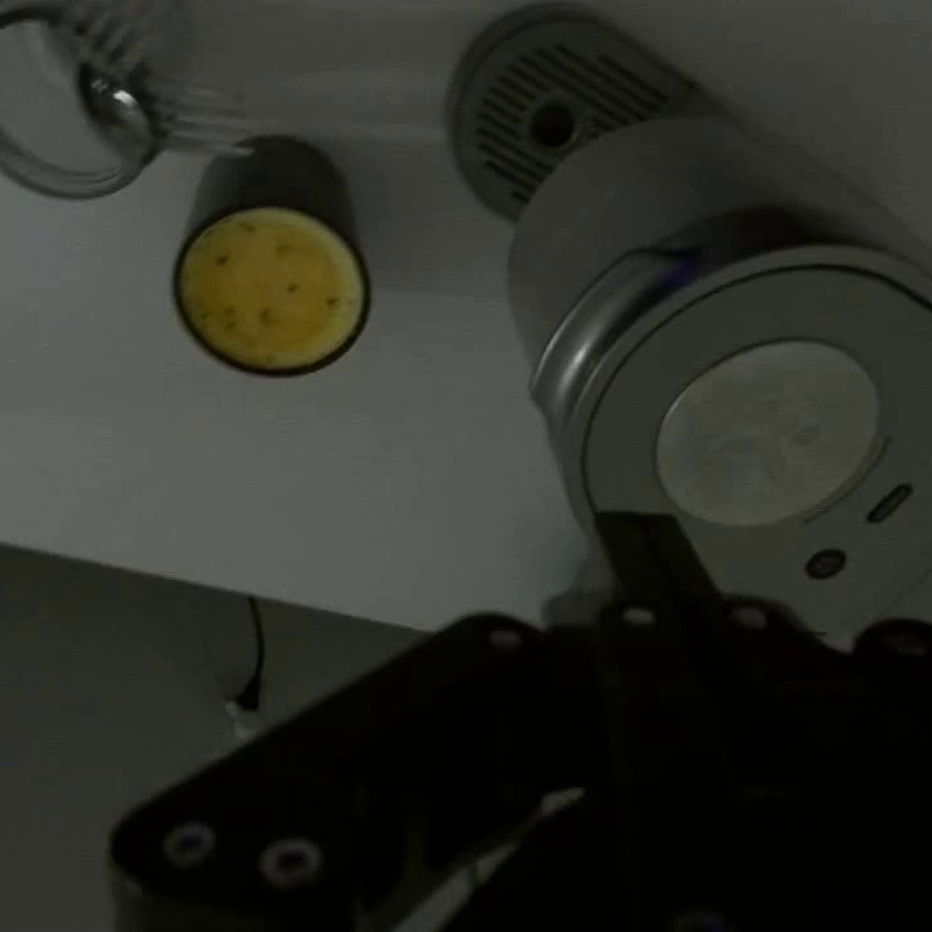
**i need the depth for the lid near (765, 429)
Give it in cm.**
That's 26.0cm.

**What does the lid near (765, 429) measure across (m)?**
Roughly 0.063m.

